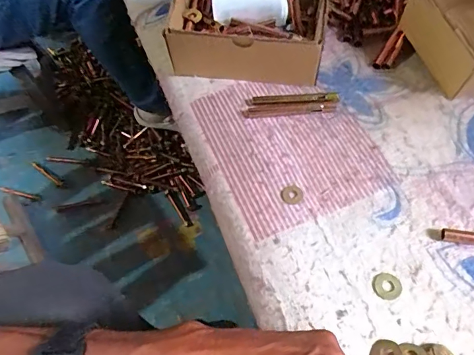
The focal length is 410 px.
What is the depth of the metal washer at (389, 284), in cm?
38.2
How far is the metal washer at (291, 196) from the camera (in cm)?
43.0
